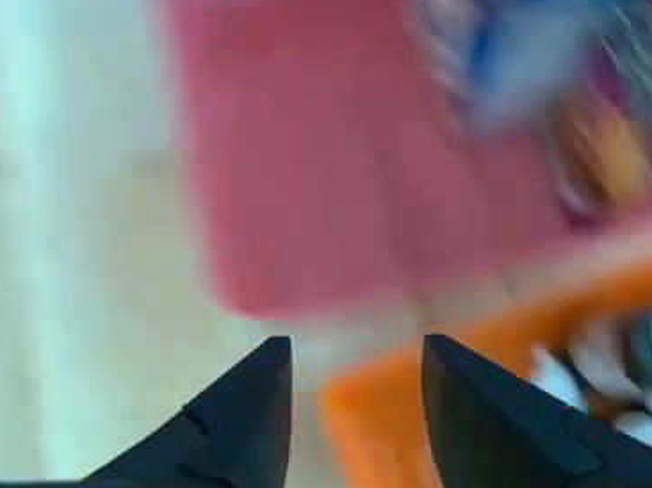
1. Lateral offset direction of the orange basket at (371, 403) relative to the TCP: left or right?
right
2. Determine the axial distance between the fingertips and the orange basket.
10.0 cm
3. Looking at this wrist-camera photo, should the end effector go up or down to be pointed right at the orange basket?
down
